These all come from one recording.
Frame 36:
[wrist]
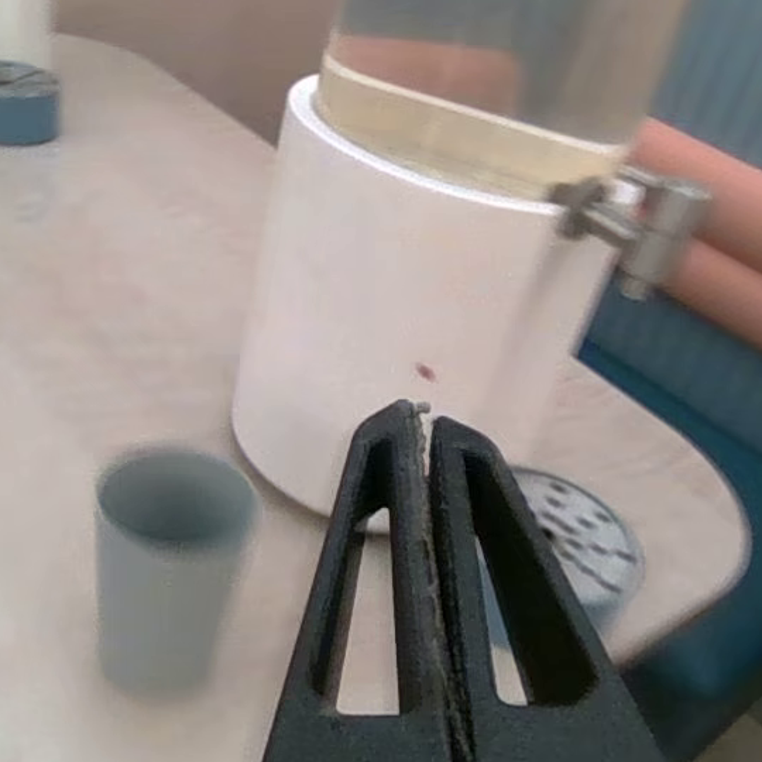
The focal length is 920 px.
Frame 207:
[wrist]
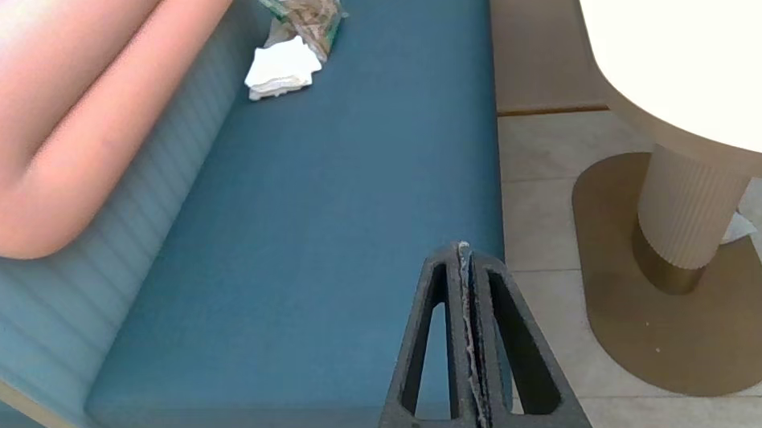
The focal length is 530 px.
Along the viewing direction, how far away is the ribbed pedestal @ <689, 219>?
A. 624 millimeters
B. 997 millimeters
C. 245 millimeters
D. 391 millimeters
B. 997 millimeters
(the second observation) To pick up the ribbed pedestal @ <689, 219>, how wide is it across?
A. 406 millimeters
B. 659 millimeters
A. 406 millimeters
